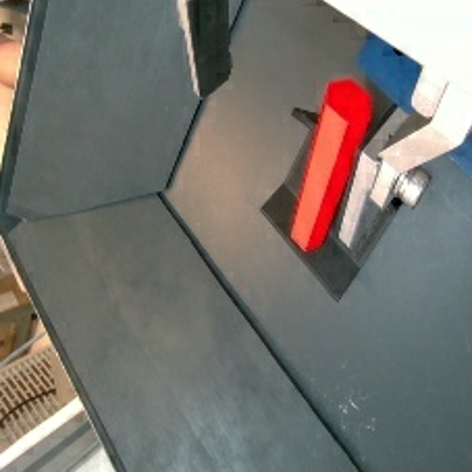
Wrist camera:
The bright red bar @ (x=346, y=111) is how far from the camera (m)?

0.249 m

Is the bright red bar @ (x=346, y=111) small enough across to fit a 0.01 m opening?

no

